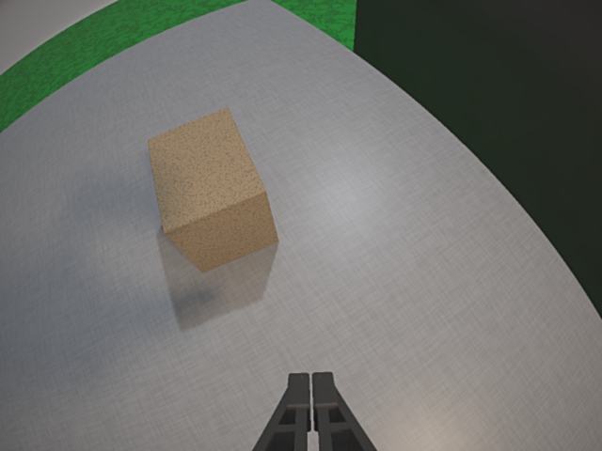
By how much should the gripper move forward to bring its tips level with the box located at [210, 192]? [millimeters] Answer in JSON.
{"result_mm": 106}
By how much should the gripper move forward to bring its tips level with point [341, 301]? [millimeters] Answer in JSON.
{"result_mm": 142}
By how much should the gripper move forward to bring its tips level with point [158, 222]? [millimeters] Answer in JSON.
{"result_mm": 185}
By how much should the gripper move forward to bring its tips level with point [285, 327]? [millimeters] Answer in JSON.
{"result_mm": 132}
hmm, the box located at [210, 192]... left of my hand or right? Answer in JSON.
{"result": "left"}
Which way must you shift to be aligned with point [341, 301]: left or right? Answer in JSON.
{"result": "right"}
